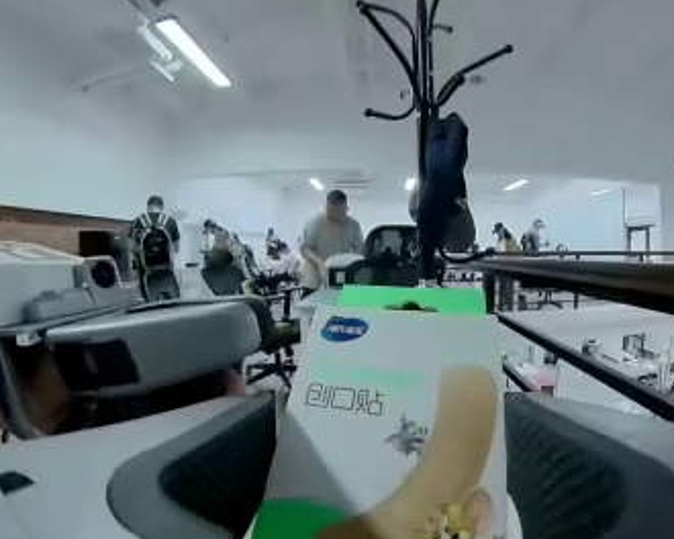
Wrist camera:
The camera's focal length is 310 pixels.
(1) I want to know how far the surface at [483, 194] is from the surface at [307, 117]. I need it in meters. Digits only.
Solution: 3.28
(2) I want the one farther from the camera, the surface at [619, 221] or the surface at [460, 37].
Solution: surface at [619, 221]
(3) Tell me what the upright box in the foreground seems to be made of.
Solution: Thin printed cardboard
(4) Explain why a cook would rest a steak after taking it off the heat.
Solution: Resting lets the juices settle back into the meat, so fewer run out when it is cut.
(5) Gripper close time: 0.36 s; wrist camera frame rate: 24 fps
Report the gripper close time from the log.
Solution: The gripper close time is 0.36 s.
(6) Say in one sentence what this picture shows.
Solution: The picture shows a gripper's view of a packaged box in a bright, busy workspace with several people in the background.
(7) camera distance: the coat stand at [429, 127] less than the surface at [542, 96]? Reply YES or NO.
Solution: YES
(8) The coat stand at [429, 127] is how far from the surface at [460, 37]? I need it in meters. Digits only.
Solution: 3.98
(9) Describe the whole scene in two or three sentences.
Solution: A white and green box with a picture of a tan adhesive bandage stands upright in the foreground, between two dark textured gripper fingers. Behind it is a bright room with white walls, ceiling lights and a black coat stand with something dark hanging on it. Several people are standing or working in the background among chairs and equipment.
